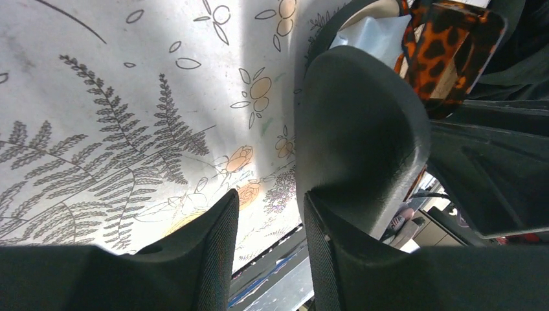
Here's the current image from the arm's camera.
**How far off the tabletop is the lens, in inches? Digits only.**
3.6

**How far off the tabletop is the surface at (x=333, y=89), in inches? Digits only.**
1.4

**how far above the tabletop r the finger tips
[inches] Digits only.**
1.0

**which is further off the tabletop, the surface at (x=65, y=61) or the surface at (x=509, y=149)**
surface at (x=509, y=149)

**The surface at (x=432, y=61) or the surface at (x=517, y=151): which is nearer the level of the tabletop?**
surface at (x=432, y=61)

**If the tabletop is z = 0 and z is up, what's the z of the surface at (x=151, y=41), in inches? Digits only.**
0.0

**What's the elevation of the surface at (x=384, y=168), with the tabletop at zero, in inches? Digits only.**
2.7

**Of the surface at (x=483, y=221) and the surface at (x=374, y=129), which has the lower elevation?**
surface at (x=374, y=129)

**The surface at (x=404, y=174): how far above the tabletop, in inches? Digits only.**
3.0

